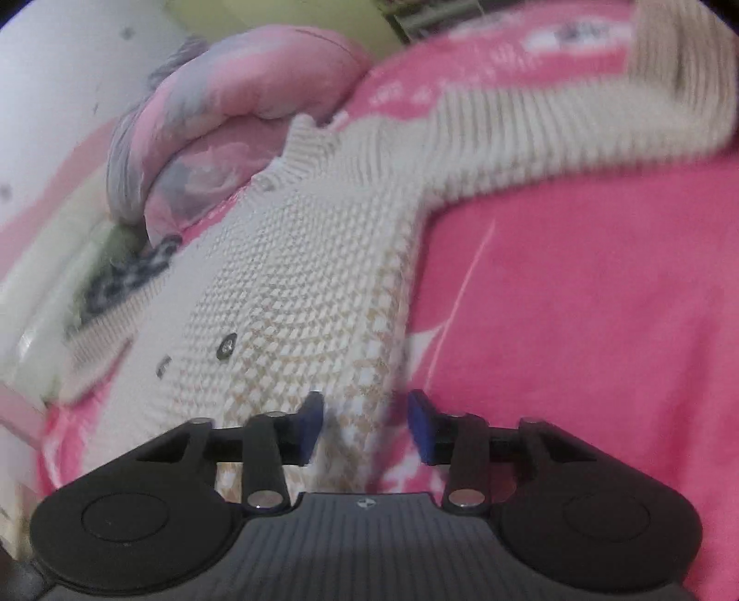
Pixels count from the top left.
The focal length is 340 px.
camera range gap pixel column 552, row 142 over pixel column 538, row 312	54 millimeters
camera range gap pixel column 574, row 168 over the pink bedsheet near column 577, row 323	55 millimeters
camera range gap pixel column 169, row 93 over pixel column 579, row 137	376 millimeters
camera range gap pixel column 532, row 306 over pixel column 332, row 527	115 millimeters
measured distance the pink bedsheet near column 577, row 323 to pixel column 532, row 306	27 millimeters
Distance (pixel column 574, row 168, pixel column 552, row 142)	33 millimeters
